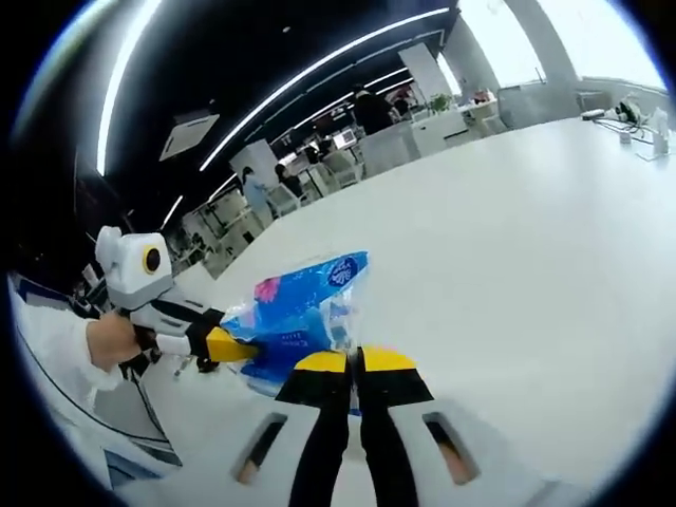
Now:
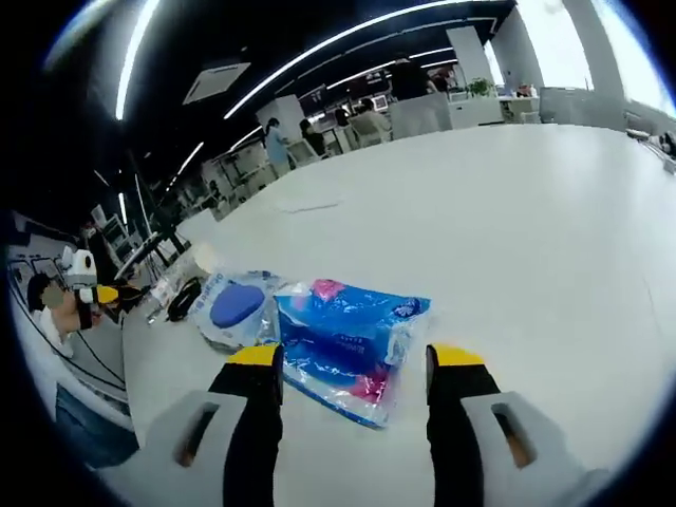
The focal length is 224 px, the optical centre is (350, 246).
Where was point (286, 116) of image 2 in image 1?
[260, 162]
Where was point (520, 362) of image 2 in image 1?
[491, 344]
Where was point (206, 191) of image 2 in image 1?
[191, 244]
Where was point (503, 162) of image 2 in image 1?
[467, 188]
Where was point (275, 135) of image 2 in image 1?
[252, 183]
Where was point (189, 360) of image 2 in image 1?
[236, 402]
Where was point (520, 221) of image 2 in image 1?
[482, 243]
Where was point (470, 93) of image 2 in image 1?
[431, 111]
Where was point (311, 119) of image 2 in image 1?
[283, 162]
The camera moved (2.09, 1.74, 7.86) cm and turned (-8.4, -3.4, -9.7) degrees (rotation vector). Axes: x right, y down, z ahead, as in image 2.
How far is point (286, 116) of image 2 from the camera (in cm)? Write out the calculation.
In image 1: (260, 162)
Lens distortion: too large to triangulate
Estimated depth: about 475.8 cm
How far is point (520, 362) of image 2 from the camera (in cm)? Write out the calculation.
In image 1: (491, 344)
Lens distortion: too large to triangulate
Estimated depth: about 10.0 cm
